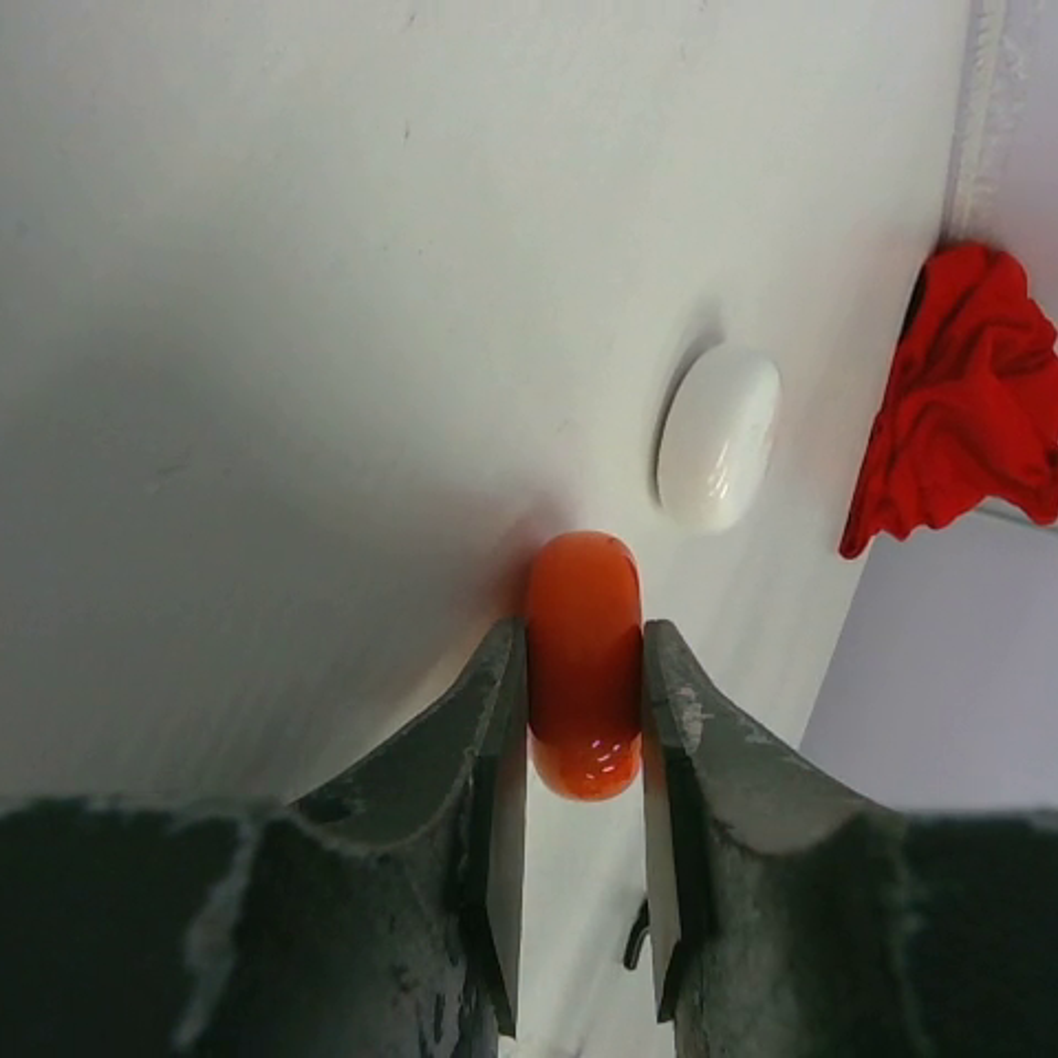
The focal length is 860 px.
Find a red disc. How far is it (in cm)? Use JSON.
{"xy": [583, 583], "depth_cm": 14.3}
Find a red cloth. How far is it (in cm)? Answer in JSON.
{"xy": [970, 417], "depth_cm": 54.1}
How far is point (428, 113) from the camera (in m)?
0.102
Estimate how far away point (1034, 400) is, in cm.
56.0
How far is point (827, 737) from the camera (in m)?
0.839
